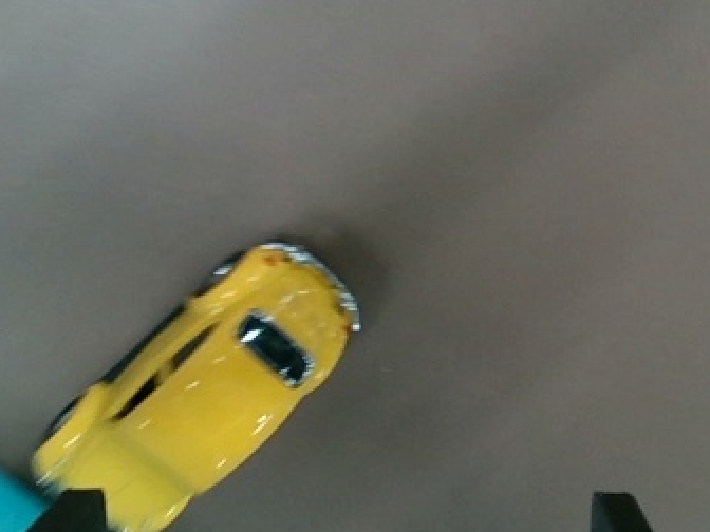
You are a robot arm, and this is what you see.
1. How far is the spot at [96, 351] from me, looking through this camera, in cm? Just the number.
26.8
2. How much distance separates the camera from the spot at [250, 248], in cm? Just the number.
25.5
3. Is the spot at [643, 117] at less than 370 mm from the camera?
Yes.
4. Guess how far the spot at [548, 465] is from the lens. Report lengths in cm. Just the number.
30.1
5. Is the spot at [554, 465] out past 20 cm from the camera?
Yes.
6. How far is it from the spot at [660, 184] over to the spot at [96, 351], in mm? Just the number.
192
